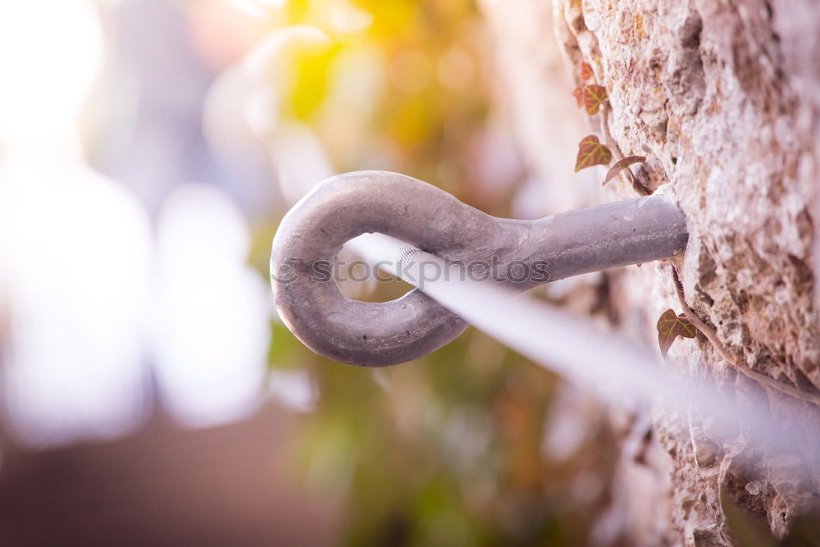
- From where this photo was taken, how far away is the metal loop of bolt @ (444, 240) (millimetres)? Answer in JSON.
- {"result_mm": 239}
- How far off is the ivy leaf @ (672, 330) from whoever took this picture (millimetres)? Answer in JSON.
- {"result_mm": 273}
- Work out how far the surface at (762, 337) is from the camera's viewpoint. Measure in millimetres. Answer in JSON.
- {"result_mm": 243}
- From the viewpoint of this shot, is the surface at (804, 316) under 100 mm away? Answer in JSON.
- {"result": false}
- Estimate the distance that separates the ivy leaf @ (672, 330) and the metal loop of bolt @ (444, 240). Measure in millimetres. Answer in JSON.
- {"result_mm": 84}
- In the actual world, the surface at (819, 91) is how far from the surface at (681, 65) (millimetres)? Answer in JSON.
- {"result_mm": 48}
- Using depth, how far is the surface at (804, 316) from the surface at (762, 337) (millimetres)? Answer in JSON.
- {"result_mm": 20}
- What depth does the camera see the surface at (681, 65) at (millimetres)? Answer in JSON.
- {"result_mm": 245}
